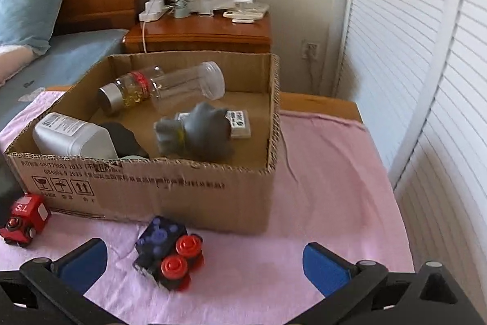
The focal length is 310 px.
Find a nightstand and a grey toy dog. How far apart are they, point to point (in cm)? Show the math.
Nightstand: pixel (194, 33), depth ≈ 86.8 cm
Grey toy dog: pixel (201, 136), depth ≈ 28.6 cm
Difference across the image ≈ 39.5 cm
Depth difference = 86.8 − 28.6 = 58.2 cm
Distance = √(difference across the image² + depth difference²) = √(39.5² + 58.2²) = 70.3 cm
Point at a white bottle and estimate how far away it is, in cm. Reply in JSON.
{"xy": [58, 134], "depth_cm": 26.5}
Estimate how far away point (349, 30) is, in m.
1.025
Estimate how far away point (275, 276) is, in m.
0.232
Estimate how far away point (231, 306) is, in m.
0.216
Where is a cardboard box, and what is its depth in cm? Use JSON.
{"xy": [224, 197], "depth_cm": 23.1}
